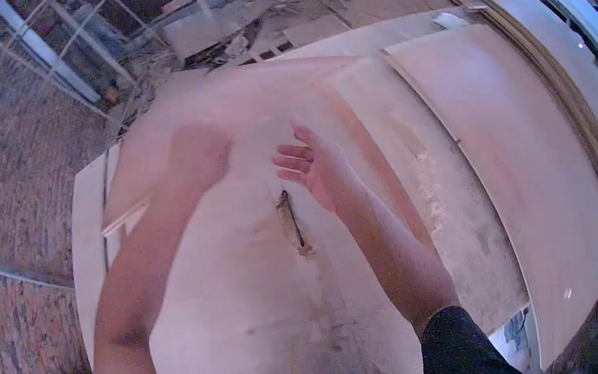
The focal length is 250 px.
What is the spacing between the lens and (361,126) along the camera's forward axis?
737 mm

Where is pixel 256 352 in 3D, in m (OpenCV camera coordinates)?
(-0.097, 0.428, 0.535)

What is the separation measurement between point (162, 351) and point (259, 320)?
355 mm

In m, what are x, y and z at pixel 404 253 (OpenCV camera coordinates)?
(0.149, 0.092, 0.318)

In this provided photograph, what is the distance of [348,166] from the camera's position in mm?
346

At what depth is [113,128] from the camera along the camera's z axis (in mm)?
2035

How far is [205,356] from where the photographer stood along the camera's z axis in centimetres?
53.9

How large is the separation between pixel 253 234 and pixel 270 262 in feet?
0.287

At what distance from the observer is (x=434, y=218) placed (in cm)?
59.0

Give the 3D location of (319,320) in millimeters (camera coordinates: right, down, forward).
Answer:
(57, 322, 544)

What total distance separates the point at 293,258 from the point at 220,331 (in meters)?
0.291

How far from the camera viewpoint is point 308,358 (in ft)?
1.679

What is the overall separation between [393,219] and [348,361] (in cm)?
41.5

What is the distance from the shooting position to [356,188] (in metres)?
0.340

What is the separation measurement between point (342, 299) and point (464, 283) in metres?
0.328

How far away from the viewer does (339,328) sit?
53.1 cm

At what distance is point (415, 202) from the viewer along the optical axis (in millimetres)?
615
